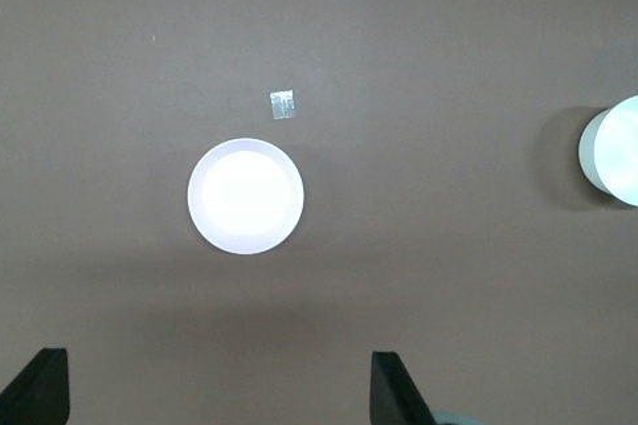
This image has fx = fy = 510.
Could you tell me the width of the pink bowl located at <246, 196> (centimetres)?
12.5 centimetres

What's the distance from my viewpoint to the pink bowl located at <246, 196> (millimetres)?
569 millimetres

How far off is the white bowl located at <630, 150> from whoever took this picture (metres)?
0.562 metres

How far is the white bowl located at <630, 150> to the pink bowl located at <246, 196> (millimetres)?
428 millimetres

